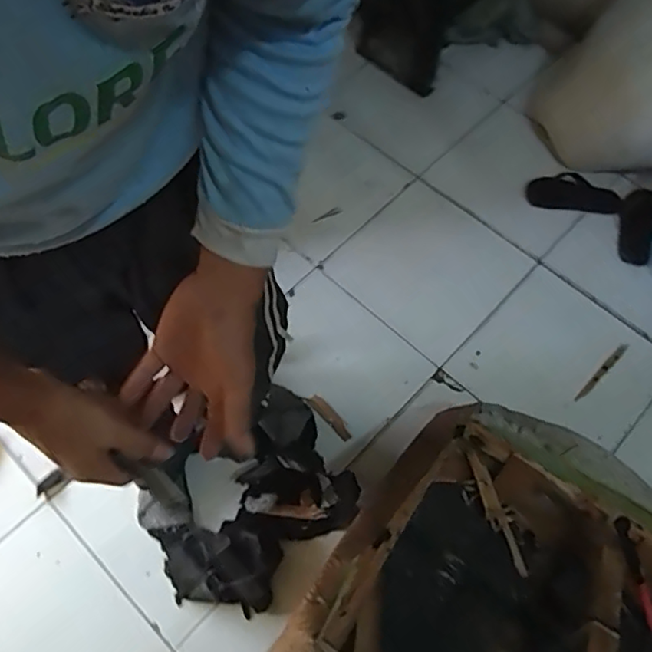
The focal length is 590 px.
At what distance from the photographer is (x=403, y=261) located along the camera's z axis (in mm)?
1470

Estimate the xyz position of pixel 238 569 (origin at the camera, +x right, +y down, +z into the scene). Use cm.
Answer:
(-16.0, 44.6, 108.6)

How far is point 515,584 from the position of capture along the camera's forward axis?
1037mm

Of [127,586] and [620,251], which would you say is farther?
[620,251]

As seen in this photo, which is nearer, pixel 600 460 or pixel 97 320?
pixel 97 320

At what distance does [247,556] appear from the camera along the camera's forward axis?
1.10 metres

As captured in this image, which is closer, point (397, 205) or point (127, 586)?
point (127, 586)

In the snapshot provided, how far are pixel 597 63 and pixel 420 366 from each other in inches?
35.54

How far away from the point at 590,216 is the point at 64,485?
1355 millimetres

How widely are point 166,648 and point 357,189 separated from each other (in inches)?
44.50

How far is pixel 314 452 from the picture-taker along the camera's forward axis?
4.038ft

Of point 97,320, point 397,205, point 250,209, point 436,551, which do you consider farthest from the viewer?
point 397,205

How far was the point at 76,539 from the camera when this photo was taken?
1156mm

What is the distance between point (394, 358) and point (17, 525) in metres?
0.85

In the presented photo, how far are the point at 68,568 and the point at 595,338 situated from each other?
1.22 meters

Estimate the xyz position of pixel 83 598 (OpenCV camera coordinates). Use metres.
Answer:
(-0.455, 0.512, 1.114)

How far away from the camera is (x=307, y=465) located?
4.028 feet

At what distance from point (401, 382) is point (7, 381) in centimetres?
95.2

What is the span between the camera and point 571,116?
1521mm

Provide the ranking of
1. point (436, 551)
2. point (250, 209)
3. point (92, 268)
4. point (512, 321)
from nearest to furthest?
point (250, 209) < point (92, 268) < point (436, 551) < point (512, 321)

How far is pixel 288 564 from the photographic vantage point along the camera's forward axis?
1.14 metres

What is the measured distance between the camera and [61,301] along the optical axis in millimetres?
594

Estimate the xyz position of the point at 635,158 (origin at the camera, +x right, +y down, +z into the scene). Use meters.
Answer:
(0.726, -0.393, 1.390)
